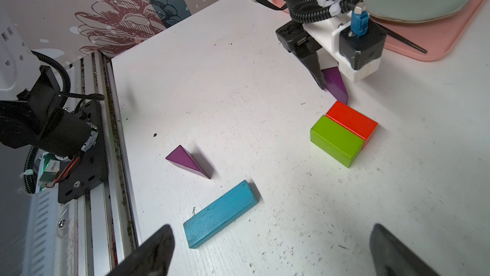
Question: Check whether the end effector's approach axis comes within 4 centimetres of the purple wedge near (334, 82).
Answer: No.

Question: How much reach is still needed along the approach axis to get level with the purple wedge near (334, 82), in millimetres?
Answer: 225

